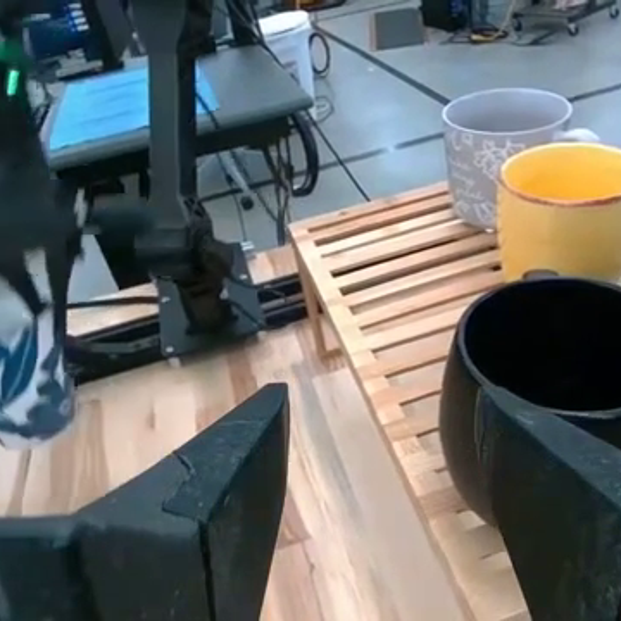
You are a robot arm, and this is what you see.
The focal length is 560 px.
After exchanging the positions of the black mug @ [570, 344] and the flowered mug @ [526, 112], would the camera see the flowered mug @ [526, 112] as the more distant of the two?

no

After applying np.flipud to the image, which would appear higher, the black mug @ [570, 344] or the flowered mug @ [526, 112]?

the black mug

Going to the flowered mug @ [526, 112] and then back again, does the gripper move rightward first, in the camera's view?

yes

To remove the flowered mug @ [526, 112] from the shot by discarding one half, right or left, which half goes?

right

